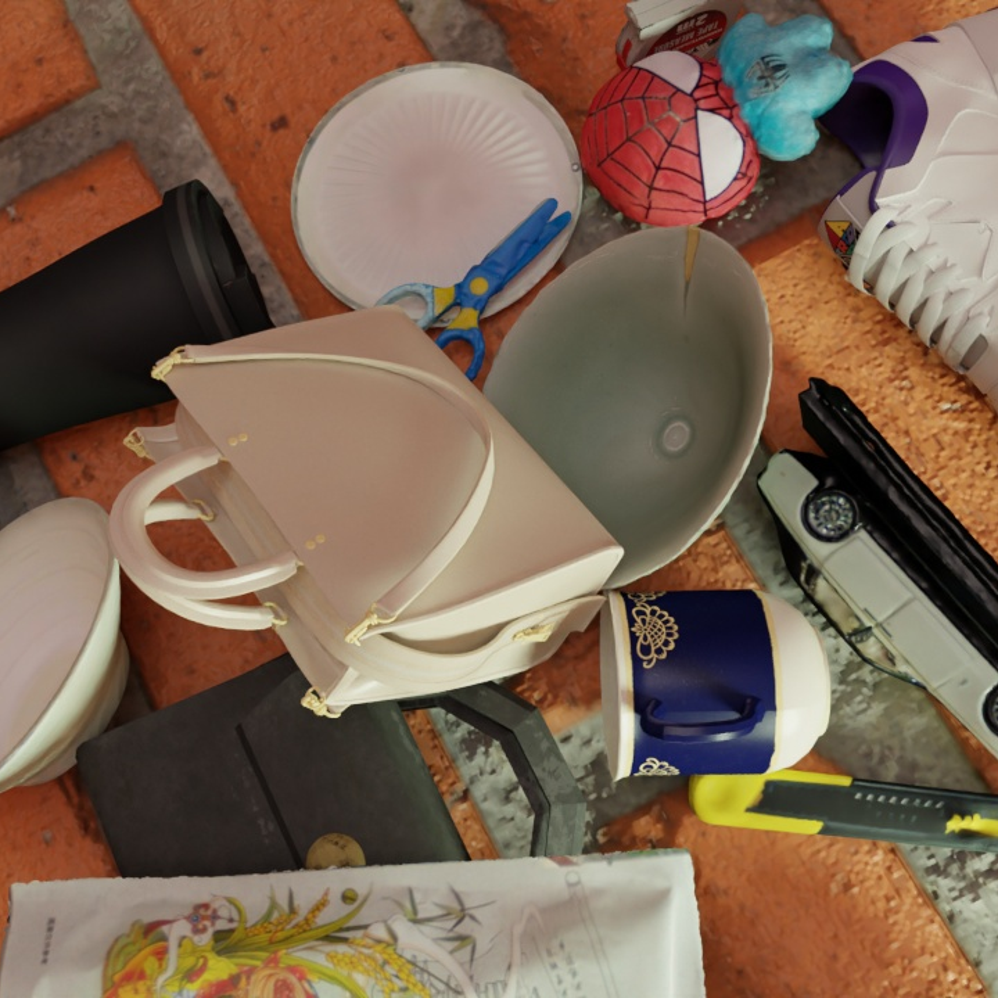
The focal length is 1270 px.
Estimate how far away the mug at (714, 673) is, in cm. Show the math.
Opposite edges: (601, 683), (831, 685)
Physical size ≈ 10.0 cm
Size in the image = √((831 − 601)² + (685 − 683)²) = 230 px
Distance from the camera = focal length × physical size / size in the image = 1270 × 10.0 / 230 = 55.2 cm
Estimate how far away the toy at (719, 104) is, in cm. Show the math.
Opposite edges: (592, 99), (840, 99)
Physical size ≈ 12.3 cm
Size in the image = 840 − 592 = 248 px
Distance from the camera = focal length × physical size / size in the image = 1270 × 12.3 / 248 = 63.0 cm
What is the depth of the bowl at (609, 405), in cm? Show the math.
Opposite edges: (558, 274), (713, 523)
Physical size ≈ 13.9 cm
Size in the image = √((713 − 558)² + (523 − 274)²) = 293 px
Distance from the camera = focal length × physical size / size in the image = 1270 × 13.9 / 293 = 60.2 cm
